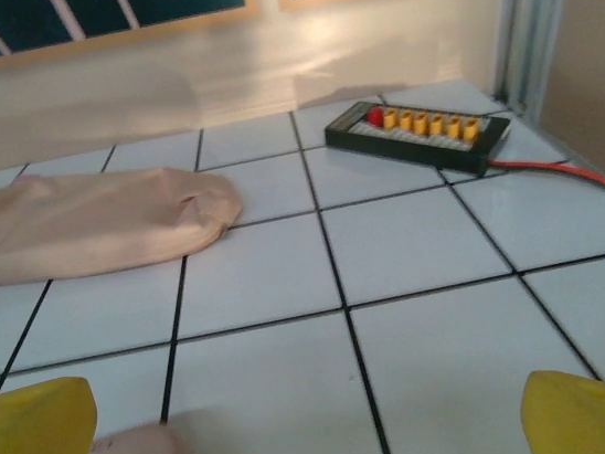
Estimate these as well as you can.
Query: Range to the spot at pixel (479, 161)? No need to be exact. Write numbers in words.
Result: three hundred twenty-seven millimetres
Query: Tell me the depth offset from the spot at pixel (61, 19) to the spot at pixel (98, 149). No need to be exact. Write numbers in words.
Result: seventy-four millimetres
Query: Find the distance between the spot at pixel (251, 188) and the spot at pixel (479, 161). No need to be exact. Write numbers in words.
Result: one hundred eighty millimetres
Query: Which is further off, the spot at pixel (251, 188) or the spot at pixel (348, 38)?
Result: the spot at pixel (348, 38)
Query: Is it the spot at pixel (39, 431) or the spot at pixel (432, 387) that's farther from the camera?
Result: the spot at pixel (432, 387)
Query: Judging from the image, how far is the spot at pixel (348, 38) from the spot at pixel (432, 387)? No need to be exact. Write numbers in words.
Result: three hundred sixty-four millimetres
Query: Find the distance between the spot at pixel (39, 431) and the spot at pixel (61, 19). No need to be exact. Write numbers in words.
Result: four hundred forty-one millimetres
